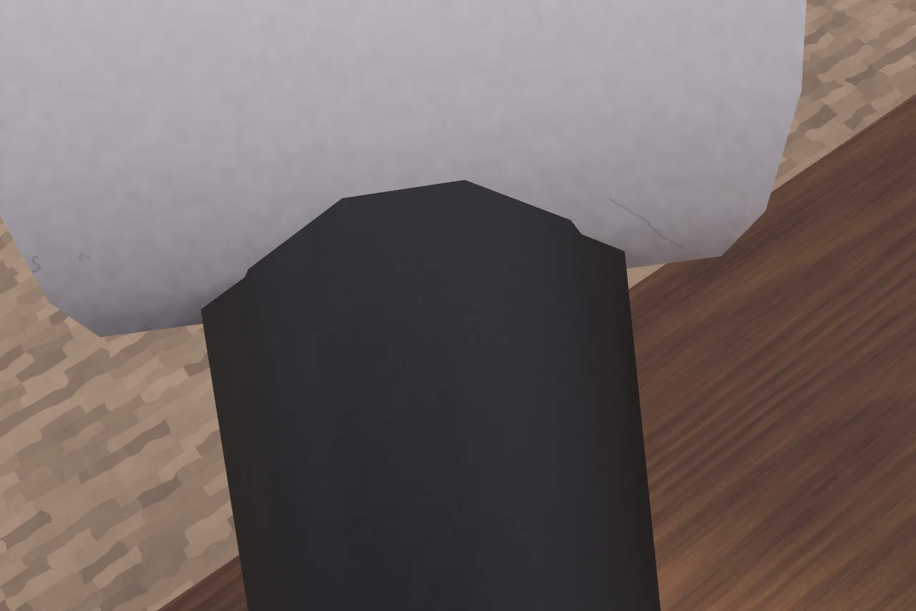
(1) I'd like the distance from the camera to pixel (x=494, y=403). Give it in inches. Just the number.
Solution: 4
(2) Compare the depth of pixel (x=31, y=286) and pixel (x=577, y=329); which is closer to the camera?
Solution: pixel (x=577, y=329)
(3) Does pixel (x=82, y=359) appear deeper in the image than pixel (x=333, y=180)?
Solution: Yes.
